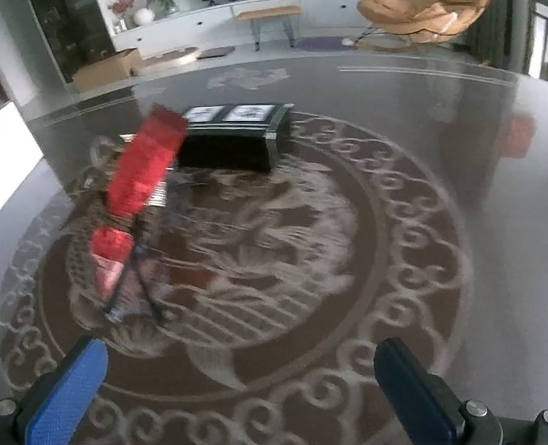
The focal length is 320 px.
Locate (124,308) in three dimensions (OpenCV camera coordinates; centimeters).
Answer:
(-8.7, 5.0, 16.8)

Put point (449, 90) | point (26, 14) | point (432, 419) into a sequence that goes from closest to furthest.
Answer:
point (432, 419), point (449, 90), point (26, 14)

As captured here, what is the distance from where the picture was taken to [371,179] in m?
0.219

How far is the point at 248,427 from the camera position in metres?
0.117

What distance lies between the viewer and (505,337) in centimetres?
12.6

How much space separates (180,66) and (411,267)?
2559 millimetres

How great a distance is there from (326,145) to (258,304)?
15.1 cm

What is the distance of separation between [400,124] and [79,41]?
3390mm

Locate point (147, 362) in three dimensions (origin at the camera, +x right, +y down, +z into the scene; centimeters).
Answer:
(-6.3, 7.1, 14.3)

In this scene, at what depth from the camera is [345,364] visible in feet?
0.437

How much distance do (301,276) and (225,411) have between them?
0.080 metres

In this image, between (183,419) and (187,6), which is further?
(187,6)

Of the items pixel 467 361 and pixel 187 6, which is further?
pixel 187 6

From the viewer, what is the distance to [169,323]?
0.520ft

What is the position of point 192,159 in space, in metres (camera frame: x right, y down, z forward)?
(-0.065, -0.052, 0.253)

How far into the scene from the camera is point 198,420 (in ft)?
0.395

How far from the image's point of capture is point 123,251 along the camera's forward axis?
0.567ft

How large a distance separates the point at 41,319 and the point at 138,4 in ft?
10.112

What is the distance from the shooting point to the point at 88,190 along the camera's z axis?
26.6cm

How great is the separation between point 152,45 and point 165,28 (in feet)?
0.670

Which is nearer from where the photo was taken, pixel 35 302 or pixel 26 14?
pixel 35 302

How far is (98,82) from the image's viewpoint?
2269 mm

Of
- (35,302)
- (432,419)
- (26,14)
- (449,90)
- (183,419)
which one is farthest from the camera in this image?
(26,14)
